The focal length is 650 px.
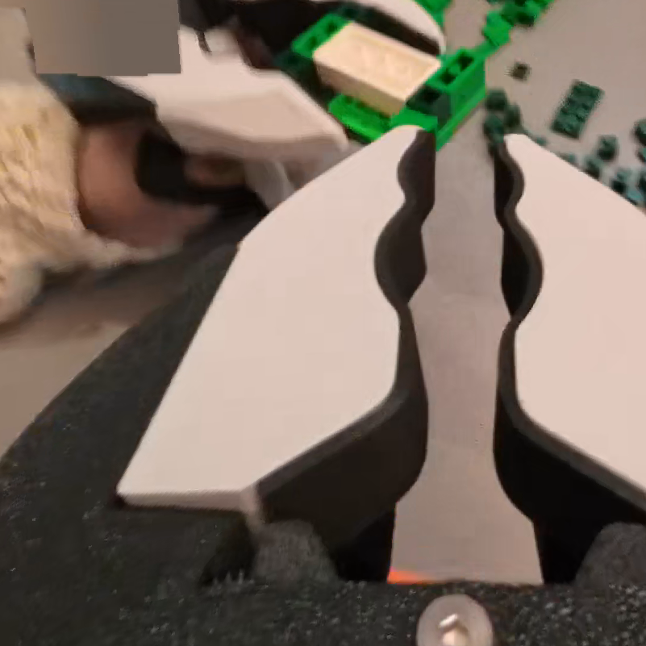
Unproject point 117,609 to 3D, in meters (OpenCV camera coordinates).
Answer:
(-0.016, 0.022, 0.065)

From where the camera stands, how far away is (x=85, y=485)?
0.244 feet

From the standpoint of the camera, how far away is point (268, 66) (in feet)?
0.793

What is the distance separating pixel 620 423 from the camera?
68 millimetres

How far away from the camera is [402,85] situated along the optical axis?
158mm

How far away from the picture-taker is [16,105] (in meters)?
0.287

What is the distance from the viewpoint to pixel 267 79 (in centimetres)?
17.0

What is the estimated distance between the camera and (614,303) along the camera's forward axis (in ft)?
0.264

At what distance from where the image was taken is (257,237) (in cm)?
10.0

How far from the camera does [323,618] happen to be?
57 millimetres
